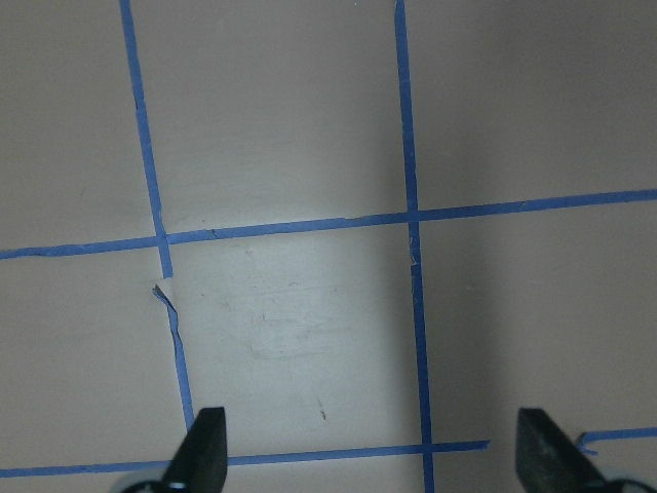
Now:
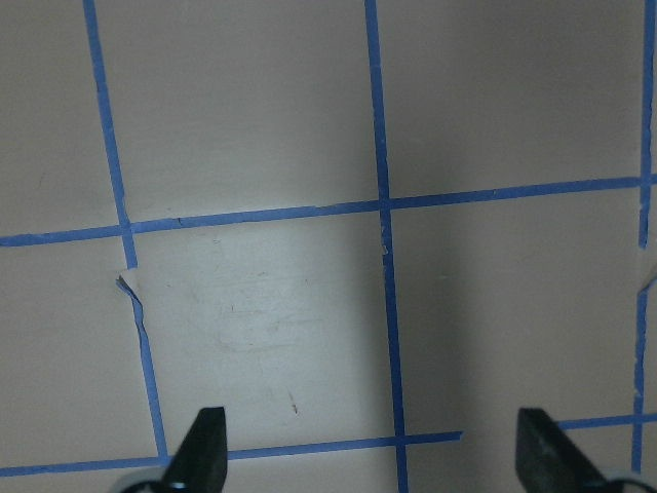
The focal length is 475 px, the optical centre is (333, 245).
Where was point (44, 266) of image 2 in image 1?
[84, 275]
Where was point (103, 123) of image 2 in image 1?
[141, 138]
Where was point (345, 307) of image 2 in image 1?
[373, 317]
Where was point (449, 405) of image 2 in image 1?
[476, 414]
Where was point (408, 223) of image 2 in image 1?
[436, 234]
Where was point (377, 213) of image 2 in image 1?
[405, 224]
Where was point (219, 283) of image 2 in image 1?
[250, 293]
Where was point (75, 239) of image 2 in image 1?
[114, 250]
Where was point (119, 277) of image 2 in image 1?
[155, 286]
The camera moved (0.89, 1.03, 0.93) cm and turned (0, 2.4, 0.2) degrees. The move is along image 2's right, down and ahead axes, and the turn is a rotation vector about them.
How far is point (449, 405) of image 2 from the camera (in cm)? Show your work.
Match in image 1: (476, 414)
Lens distortion: small
With the camera's turn undone = (476, 414) rotated by (0, -2.4, -0.2) degrees = (455, 412)
Shift in y = 412 - 405 = 7 px, too small to triangulate
Depth by eye ~ 47.4 cm
